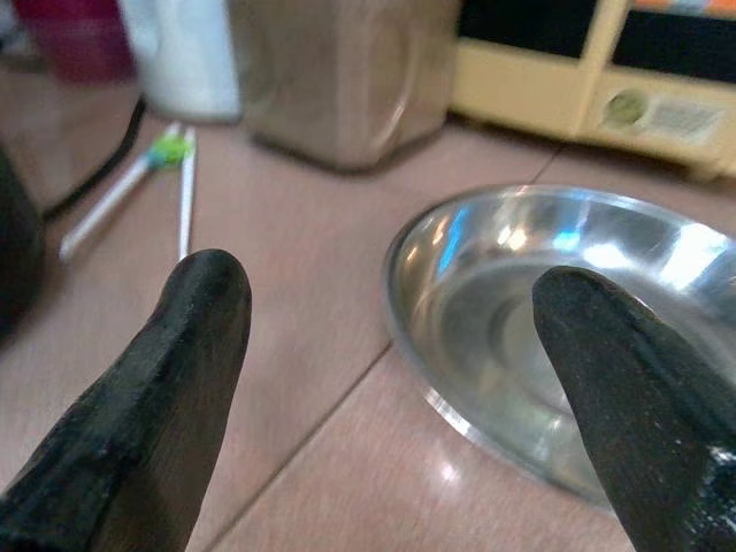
How far is the bowl at pixel (489,311) from me, looking through this camera? (Unit: inches) Format: JSON
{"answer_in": 7.8}
Between the spot at pixel (461,165) and the bowl at pixel (489,311), how far is it? (Unit: inches) Format: JSON
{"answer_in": 5.4}
what is distance of the spot at pixel (476,82) to the camera
(Unit: inches) Format: JSON
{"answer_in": 12.2}
What's the camera depth reading for the spot at pixel (262,432)? (Unit: inches) Format: JSON
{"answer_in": 6.1}
